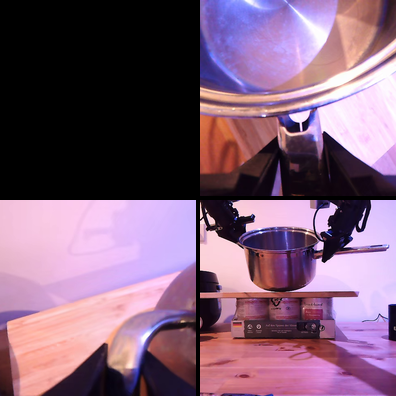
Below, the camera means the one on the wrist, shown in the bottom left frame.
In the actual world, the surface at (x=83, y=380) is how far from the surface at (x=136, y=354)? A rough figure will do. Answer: Best guess: 0.02 meters.
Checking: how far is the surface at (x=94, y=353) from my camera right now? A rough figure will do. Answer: The camera is 0.12 meters from the surface at (x=94, y=353).
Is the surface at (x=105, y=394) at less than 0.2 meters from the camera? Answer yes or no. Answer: Yes
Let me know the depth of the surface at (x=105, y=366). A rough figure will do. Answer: It's about 0.11 meters away.
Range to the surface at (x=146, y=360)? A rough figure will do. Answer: That's 0.10 meters.
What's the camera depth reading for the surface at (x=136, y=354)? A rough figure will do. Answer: The depth is 0.10 meters.
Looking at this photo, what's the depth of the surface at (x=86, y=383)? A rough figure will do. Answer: Depth: 0.09 meters.
